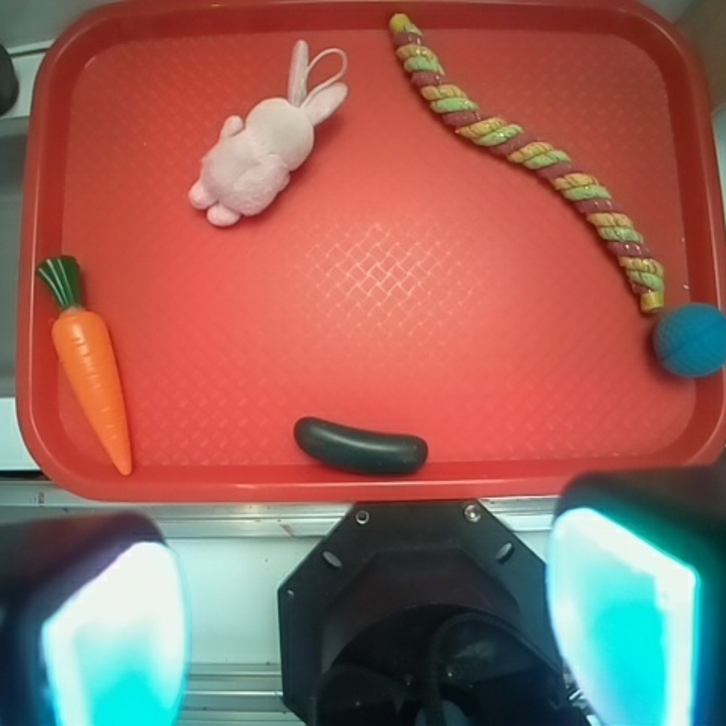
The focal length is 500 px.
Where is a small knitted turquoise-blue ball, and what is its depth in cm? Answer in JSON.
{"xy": [693, 339], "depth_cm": 25.7}
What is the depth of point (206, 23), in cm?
29.1
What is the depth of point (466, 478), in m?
0.27
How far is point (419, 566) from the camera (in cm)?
23.7
